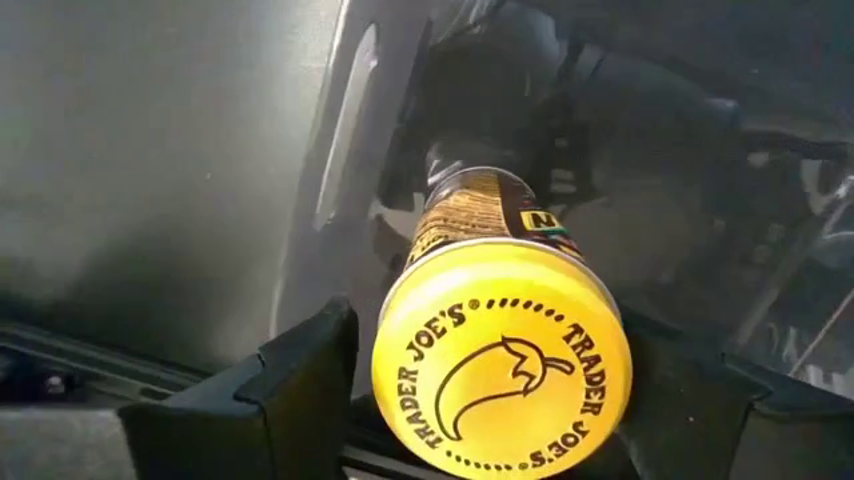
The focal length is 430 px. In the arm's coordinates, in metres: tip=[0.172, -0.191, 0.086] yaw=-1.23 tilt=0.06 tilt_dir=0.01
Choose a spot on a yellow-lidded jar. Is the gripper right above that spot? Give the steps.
Yellow-lidded jar: pixel (501, 367)
Spot straight below the gripper: (470, 319)
Error right in the picture ≈ 0.001 m
Error up in the picture ≈ 0.006 m, ignoring height (the point only appears below the landing spot because of the viewpoint)
Picture right, in the arm's axes = (cos(yaw), sin(yaw)) = (cos(-1.23), sin(-1.23)) = (0.334, -0.942)
Picture up, in the arm's axes = (-sin(yaw), cos(yaw)) = (0.942, 0.334)
Move = error right × picture right + error up × picture up = 0.001 × (0.334, -0.942) + 0.006 × (0.942, 0.334) = (0.006, 0.001) m
Goal = tip + move = (0.172, -0.191) + (0.006, 0.001) = (0.178, -0.190) m
Distance to move = √(0.006² + 0.001²) = 0.006 m
Lined up (within 0.02 m)? 0.006 < 0.02, so yes
